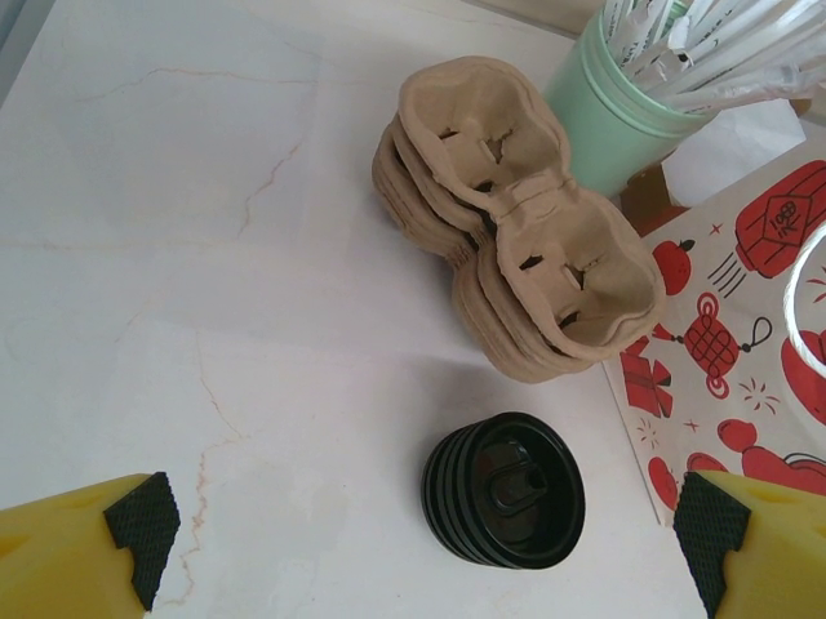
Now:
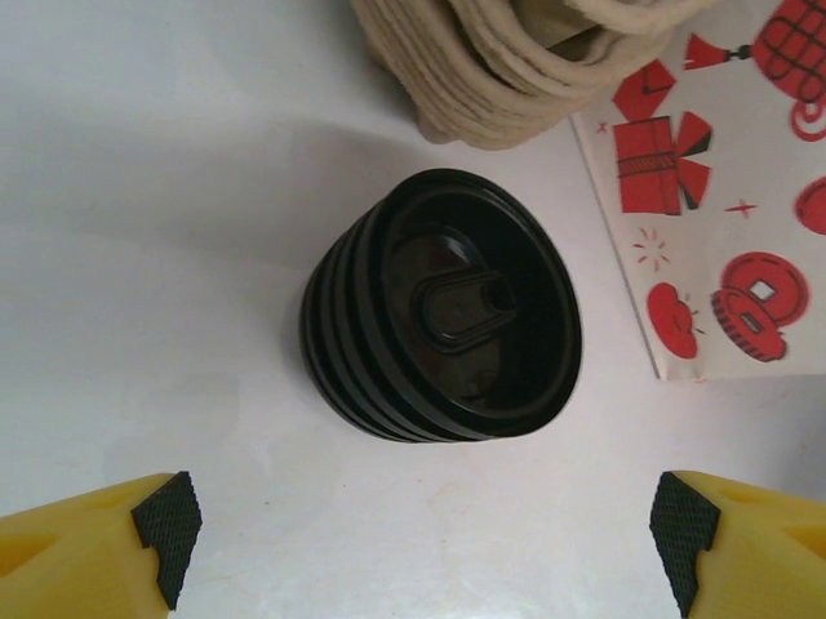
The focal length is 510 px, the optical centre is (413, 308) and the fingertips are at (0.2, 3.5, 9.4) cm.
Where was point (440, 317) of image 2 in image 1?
[501, 494]
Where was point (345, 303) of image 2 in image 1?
[451, 478]
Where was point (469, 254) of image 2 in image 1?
[522, 454]
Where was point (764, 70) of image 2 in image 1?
[691, 353]
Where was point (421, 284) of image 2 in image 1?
[492, 472]
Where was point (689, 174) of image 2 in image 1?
[662, 396]
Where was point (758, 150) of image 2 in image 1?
[694, 394]
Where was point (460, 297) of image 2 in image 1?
[513, 481]
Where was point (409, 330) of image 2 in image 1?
[482, 500]
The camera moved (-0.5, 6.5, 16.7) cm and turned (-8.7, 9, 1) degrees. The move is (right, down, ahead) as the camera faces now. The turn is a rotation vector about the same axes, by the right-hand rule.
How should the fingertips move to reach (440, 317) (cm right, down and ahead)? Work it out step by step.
In image 1: (501, 494)
Lens distortion: small
Corrected for the turn = (501, 494) rotated by (8.7, -9, -1) degrees = (420, 407)
Disparity in y = 407 - 317 = 90 px
Pixels from centre = 407 - 308 = 99 px
Depth = (focal length * move down - pixels from centre * move ahead) / disparity = (510 * 6.5 - 99 * 16.7) / 90 = (3315 - 1653.3) / 90 = 1661.7 / 90 = 18.5 cm
Right of the camera = (x - centre x) * depth / focal length = (440 - 413) * 18.5 / 510 = 1.0 cm
Down from the camera = (y - centre y) * depth / focal length = (317 - 308) * 18.5 / 510 = 0.3 cm
From the fingertips = (right, down, depth) - fingertips = (1.0, 0.3, 18.5) - (0.2, 3.5, 9.4) = (0.8, -3.2, 9.1) cm
Would the fingertips close on that exact spot? no
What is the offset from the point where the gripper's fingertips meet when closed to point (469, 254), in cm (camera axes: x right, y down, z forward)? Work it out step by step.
In image 1: (522, 454)
Lens distortion: small
Corrected for the turn = (522, 454) rotated by (8.7, -9, -1) degrees = (440, 370)
Disparity in y = 370 - 254 = 116 px
Pixels from centre = 370 - 308 = 62 px
Depth = (focal length * move down - pixels from centre * move ahead) / disparity = (510 * 6.5 - 62 * 16.7) / 116 = (3315 - 1035.4) / 116 = 2279.6 / 116 = 19.7 cm
Right of the camera = (x - centre x) * depth / focal length = (469 - 413) * 19.7 / 510 = 2.2 cm
Down from the camera = (y - centre y) * depth / focal length = (254 - 308) * 19.7 / 510 = -2.1 cm
From the fingertips = (right, down, depth) - fingertips = (2.2, -2.1, 19.7) - (0.2, 3.5, 9.4) = (2.0, -5.6, 10.3) cm
Would the fingertips close on that exact spot? no
